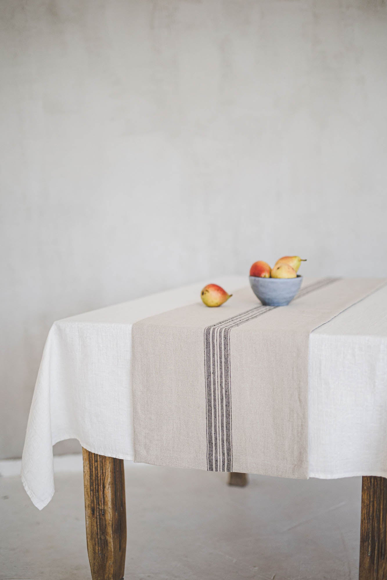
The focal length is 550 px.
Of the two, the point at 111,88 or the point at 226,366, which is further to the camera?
the point at 111,88

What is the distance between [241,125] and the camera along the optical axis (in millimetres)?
2852

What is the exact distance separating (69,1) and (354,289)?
204 cm

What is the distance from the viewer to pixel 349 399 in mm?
1273

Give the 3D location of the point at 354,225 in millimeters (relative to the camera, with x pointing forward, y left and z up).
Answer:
(2838, -829, 331)

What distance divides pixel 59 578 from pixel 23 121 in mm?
2125

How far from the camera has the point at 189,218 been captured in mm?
2908

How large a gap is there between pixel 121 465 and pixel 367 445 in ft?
2.56

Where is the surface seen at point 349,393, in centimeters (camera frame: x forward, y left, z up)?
(127, -36, -24)

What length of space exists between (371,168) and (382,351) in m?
1.79

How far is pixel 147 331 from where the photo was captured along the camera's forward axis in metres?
1.46

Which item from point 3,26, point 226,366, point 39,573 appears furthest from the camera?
point 3,26

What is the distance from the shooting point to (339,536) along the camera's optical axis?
2.11 metres

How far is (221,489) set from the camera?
8.40 ft

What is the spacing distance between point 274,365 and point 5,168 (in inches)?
82.5

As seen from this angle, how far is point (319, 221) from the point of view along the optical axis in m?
2.86

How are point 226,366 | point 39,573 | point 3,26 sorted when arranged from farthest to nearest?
point 3,26 > point 39,573 > point 226,366

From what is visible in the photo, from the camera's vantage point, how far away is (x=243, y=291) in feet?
6.92

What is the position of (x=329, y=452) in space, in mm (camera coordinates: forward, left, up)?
(1295, -319, -382)

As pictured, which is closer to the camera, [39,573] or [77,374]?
[77,374]

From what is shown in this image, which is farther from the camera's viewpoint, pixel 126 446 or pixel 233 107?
pixel 233 107

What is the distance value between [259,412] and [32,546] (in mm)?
1302

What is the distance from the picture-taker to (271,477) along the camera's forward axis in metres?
2.65
